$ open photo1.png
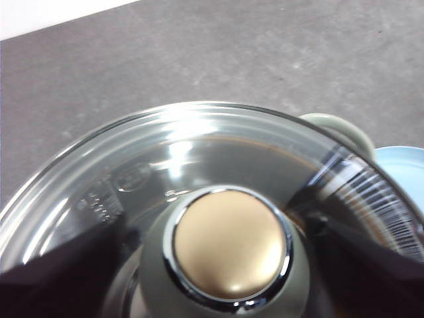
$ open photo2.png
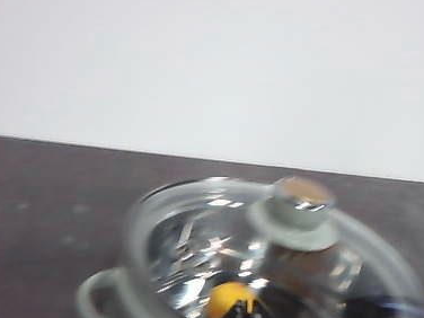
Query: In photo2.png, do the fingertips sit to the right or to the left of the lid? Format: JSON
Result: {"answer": "left"}
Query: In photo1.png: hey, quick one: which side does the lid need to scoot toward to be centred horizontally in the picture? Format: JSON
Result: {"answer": "right"}
